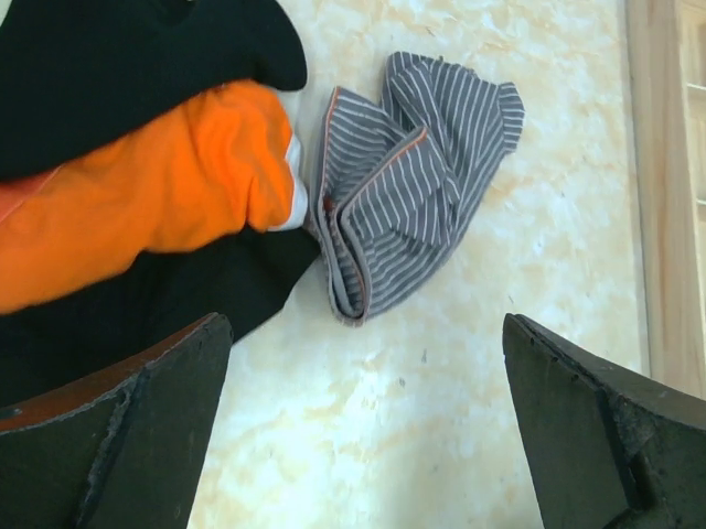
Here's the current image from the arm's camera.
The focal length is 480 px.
The axial distance from the jaws to the grey striped underwear @ (413, 151) is 16.4 centimeters.
The gripper's remaining advance to be level with the black cloth @ (94, 63) is 15.1 centimeters.
To be in line with the black cloth @ (94, 63), the fingertips should slide 13.7 centimeters to the left.
To grasp the grey striped underwear @ (413, 151), the jaws have to slide right.
